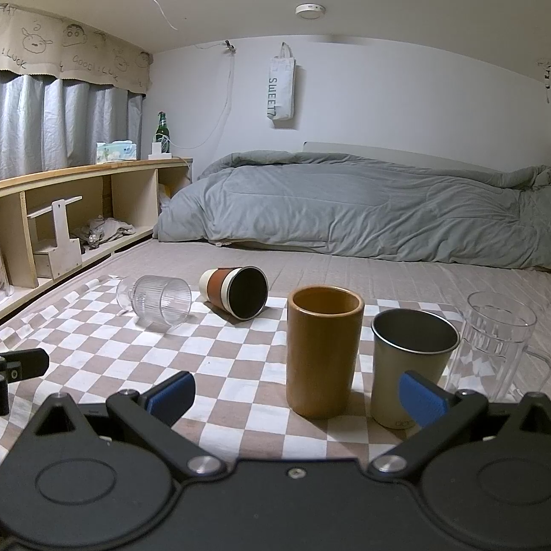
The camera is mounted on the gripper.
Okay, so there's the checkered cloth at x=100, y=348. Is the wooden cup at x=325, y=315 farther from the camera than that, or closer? closer
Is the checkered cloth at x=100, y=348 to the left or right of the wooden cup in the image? left
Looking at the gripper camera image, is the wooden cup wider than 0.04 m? yes
